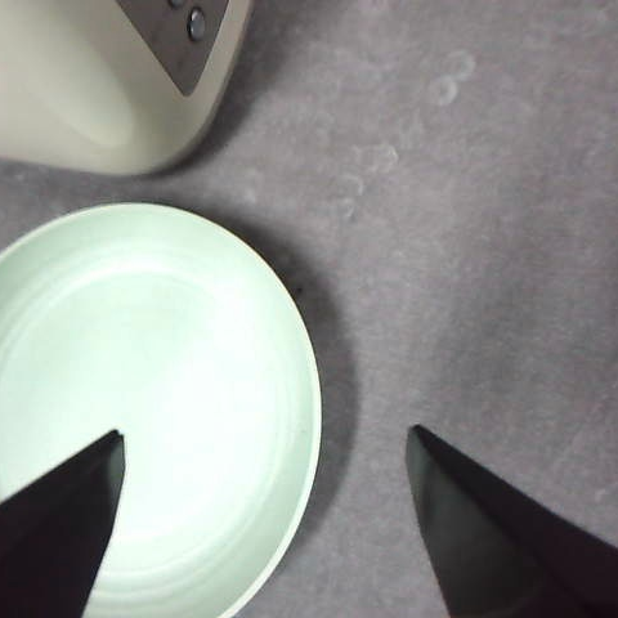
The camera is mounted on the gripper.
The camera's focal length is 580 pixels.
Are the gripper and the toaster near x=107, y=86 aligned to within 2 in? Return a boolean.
False
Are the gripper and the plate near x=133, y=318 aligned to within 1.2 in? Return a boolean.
False
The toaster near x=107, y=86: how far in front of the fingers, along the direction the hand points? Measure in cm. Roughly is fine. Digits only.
14
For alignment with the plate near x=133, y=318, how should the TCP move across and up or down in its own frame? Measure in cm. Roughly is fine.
left 7, down 4
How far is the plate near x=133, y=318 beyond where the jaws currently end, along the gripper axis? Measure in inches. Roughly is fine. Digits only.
7
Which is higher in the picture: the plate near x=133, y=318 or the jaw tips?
The plate near x=133, y=318
